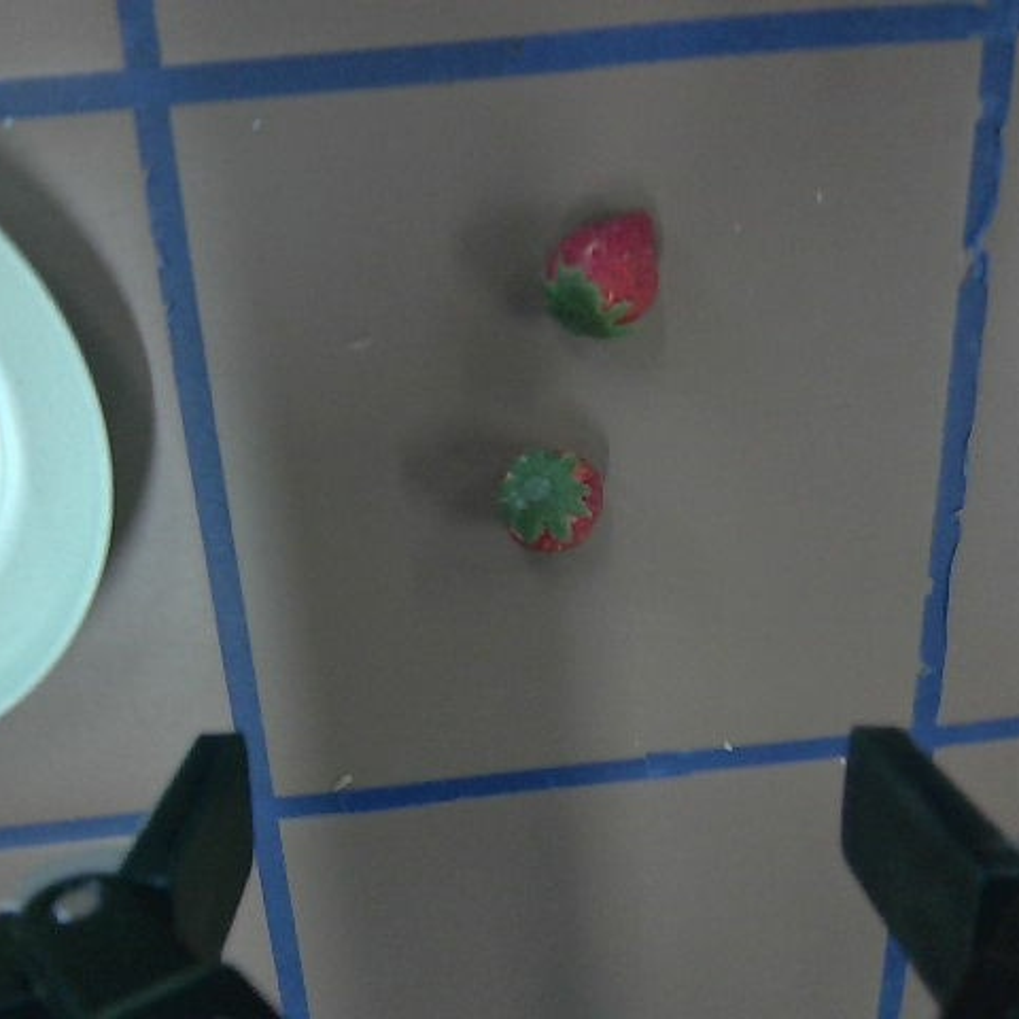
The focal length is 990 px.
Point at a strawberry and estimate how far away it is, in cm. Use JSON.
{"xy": [606, 266], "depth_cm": 26.2}
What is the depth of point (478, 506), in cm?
31.4
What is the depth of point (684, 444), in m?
0.312
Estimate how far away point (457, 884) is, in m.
0.366
